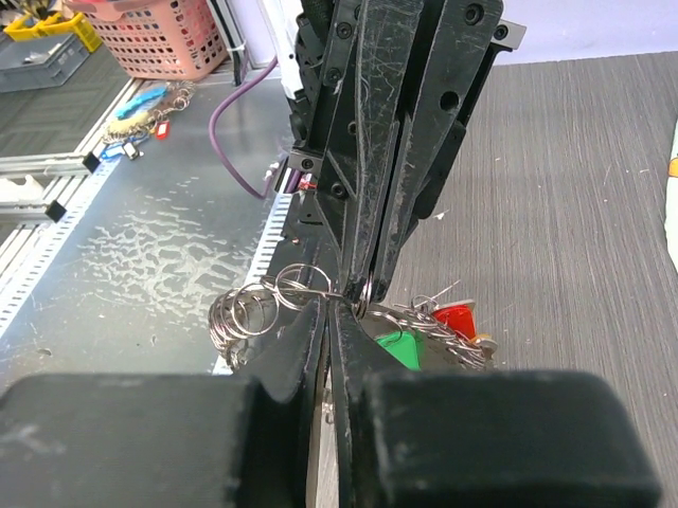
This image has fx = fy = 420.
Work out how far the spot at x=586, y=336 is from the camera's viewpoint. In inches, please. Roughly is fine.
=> 16 in
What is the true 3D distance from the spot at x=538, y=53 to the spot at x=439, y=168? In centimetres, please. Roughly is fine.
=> 61 cm
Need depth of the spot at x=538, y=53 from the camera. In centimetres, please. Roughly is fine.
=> 66 cm
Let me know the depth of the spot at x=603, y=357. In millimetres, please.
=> 385 mm
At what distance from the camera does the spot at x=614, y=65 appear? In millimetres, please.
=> 610 mm
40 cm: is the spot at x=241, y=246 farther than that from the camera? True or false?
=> True
